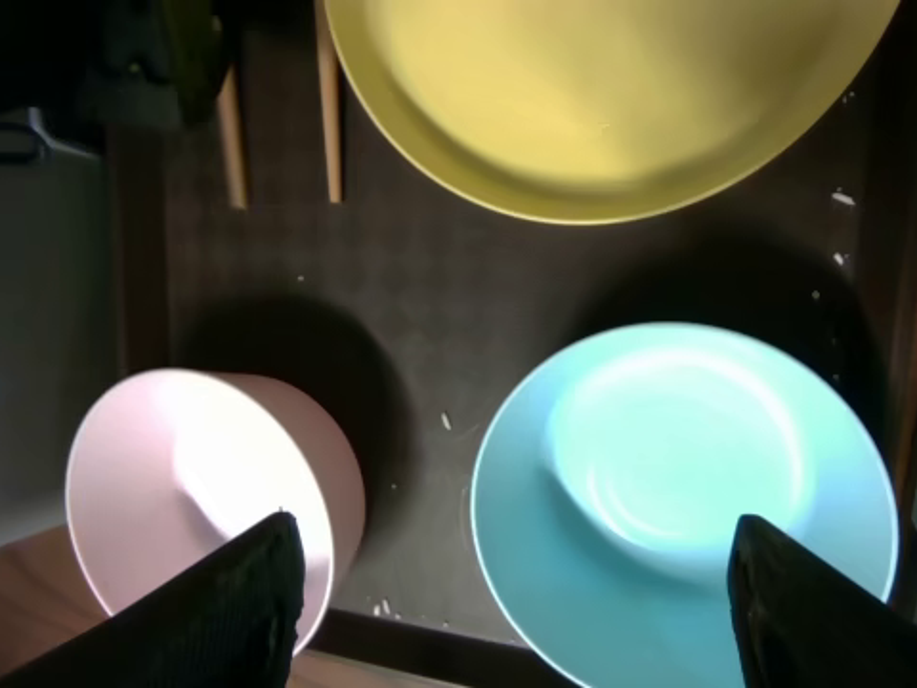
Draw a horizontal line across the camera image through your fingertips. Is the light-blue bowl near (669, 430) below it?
no
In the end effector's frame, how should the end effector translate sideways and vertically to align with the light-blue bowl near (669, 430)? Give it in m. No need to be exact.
0.06 metres right / 0.05 metres down
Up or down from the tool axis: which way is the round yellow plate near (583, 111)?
up
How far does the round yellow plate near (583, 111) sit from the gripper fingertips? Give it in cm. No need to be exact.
17 centimetres
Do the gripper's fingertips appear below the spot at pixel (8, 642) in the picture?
no
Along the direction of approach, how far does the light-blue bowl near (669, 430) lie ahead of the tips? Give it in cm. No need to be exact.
11 centimetres
